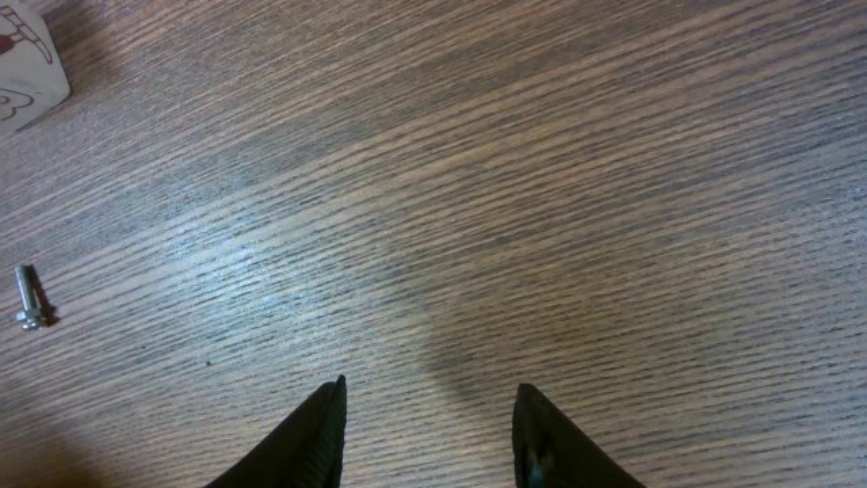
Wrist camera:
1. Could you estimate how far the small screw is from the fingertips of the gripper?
147 mm.
